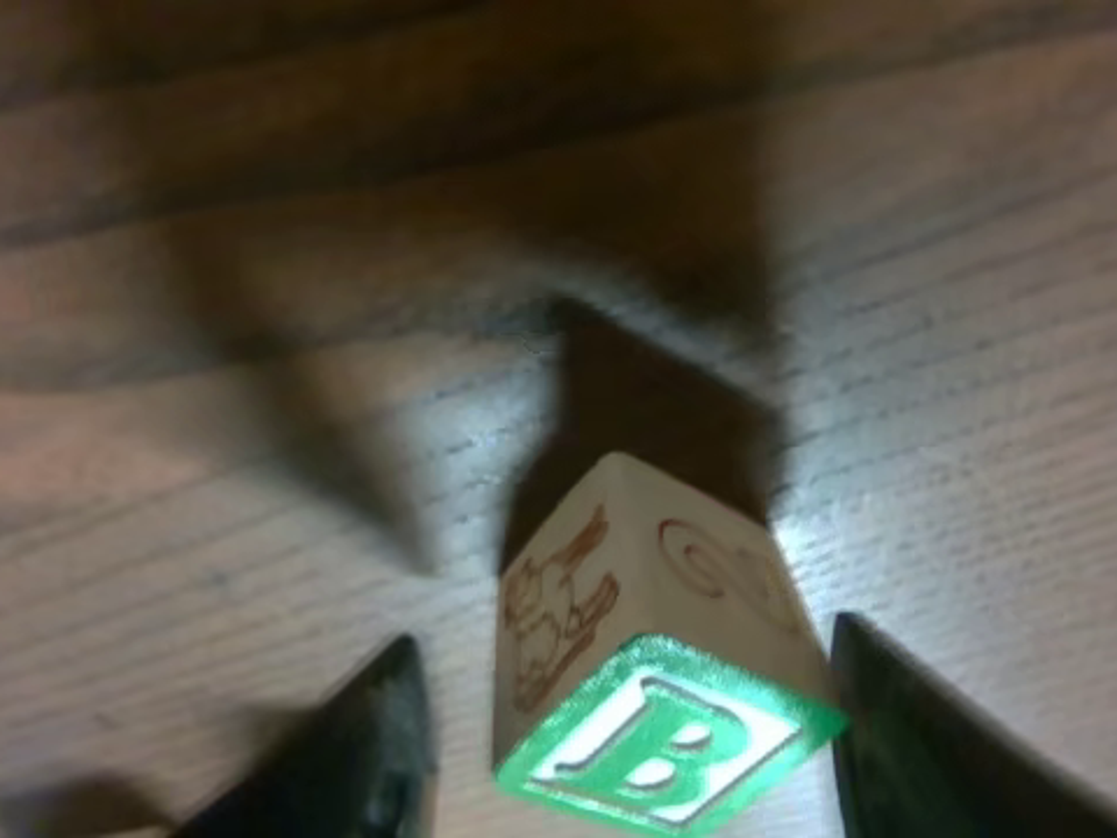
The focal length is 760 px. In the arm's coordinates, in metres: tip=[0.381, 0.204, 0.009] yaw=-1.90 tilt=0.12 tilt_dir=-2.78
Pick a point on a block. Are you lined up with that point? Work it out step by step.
Block: pixel (659, 697)
Spot straight below the gripper: (607, 692)
Gap right in the image ≈ 0.005 m
Gap up in the image ≈ 0.011 m
Image right, in the arm's axes = (cos(yaw), sin(yaw)) = (cos(-1.90), sin(-1.90)) = (-0.323, -0.946)
Image up, in the arm's axes = (-sin(yaw), cos(yaw)) = (0.946, -0.323)
Move = gap right · image right + gap up · image up = 0.005 · (-0.323, -0.946) + 0.011 · (0.946, -0.323) = (0.009, -0.008) m
Goal = tip + move = (0.381, 0.204) + (0.009, -0.008) = (0.390, 0.196) m
Distance to move = √(0.009² + (-0.008)²) = 0.012 m
Lined up (within 0.02 m)? 0.012 < 0.02, so yes
